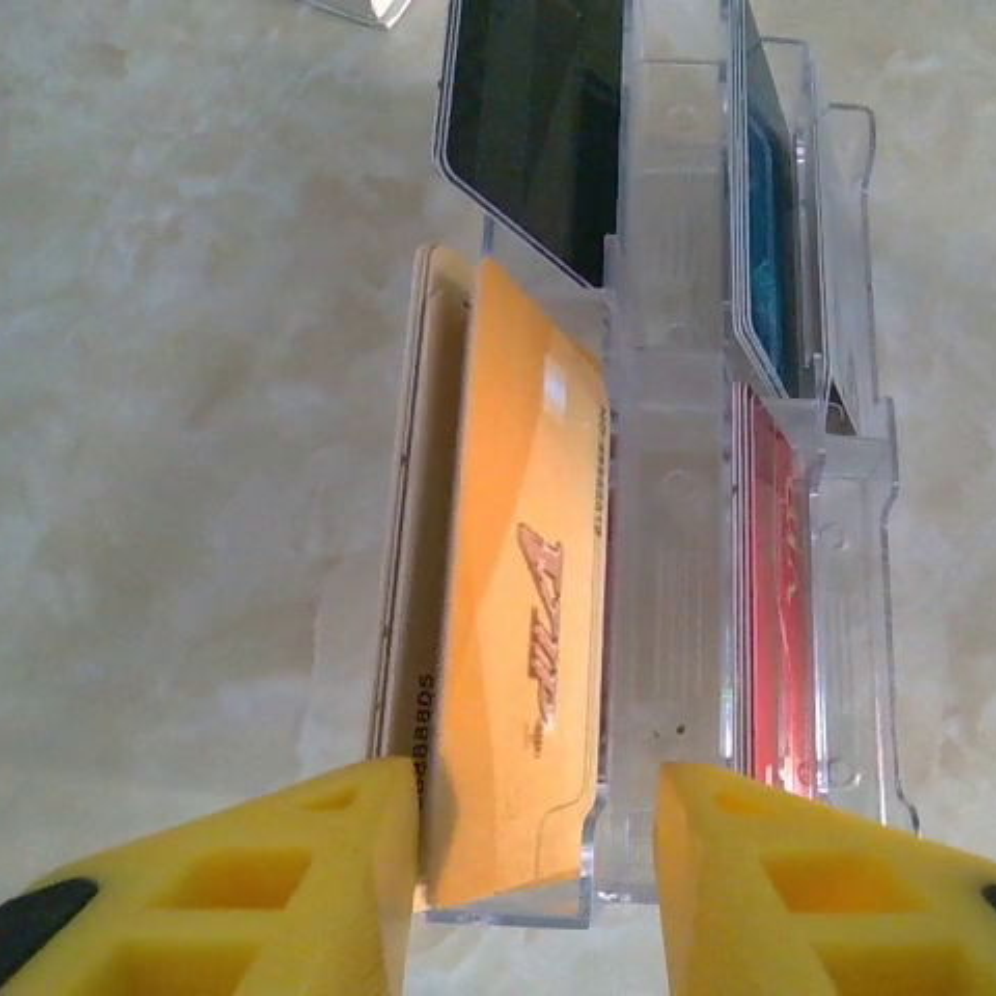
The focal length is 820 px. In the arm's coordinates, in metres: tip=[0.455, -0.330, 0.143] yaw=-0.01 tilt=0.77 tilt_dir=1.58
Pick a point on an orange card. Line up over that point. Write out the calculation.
Orange card: at (513, 646)
Spot straight below the gripper: (539, 797)
Error right in the picture ≈ -0.004 m
Error up in the picture ≈ 0.020 m
Picture right, in the arm's axes = (cos(yaw), sin(yaw)) = (cos(-0.01), sin(-0.01)) = (1.000, -0.010)
Picture up, in the arm's axes = (-sin(yaw), cos(yaw)) = (0.010, 1.000)
Move = error right × picture right + error up × picture up = -0.004 × (1.000, -0.010) + 0.020 × (0.010, 1.000) = (-0.004, 0.020) m
New position = tip + move = (0.455, -0.330) + (-0.004, 0.020) = (0.451, -0.310) m
Distance to move = √((-0.004)² + 0.020²) = 0.02040 m
Already lined up (within 0.02 m)? 0.02040 ≥ 0.02, so no
